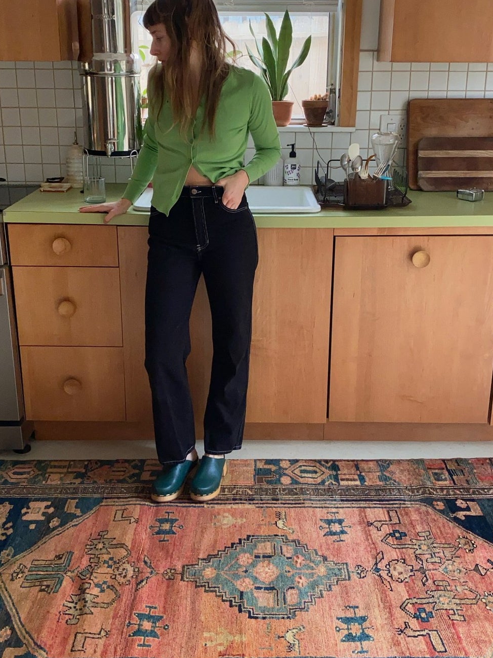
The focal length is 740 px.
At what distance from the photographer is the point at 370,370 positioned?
253cm

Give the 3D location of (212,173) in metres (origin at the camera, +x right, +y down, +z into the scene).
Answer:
(-0.10, -0.44, 2.07)

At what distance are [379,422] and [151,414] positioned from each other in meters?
0.81

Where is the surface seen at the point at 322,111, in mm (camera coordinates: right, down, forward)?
(287, -823, 2771)

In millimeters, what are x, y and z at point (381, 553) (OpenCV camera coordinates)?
(381, 631, 2089)

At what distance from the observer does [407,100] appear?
2800mm

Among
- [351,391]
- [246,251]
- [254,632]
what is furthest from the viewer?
[351,391]

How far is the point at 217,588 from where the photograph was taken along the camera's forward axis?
76.9 inches

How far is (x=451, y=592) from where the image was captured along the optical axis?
194cm

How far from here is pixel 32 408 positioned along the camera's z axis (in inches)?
102

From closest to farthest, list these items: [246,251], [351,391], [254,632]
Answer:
[254,632]
[246,251]
[351,391]

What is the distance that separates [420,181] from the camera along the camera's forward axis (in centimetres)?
275

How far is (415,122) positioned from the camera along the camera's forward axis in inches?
109

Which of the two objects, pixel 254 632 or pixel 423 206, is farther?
pixel 423 206

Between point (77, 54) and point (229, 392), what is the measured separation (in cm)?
132

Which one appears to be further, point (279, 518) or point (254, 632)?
point (279, 518)

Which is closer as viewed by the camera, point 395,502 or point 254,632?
point 254,632

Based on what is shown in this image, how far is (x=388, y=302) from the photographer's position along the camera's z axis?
2442 millimetres

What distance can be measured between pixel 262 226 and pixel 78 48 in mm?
969

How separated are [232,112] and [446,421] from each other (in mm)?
1313

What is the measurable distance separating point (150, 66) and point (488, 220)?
1410 millimetres

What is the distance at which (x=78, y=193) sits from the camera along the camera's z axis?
2.63 m

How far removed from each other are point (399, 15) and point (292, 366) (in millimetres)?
1222
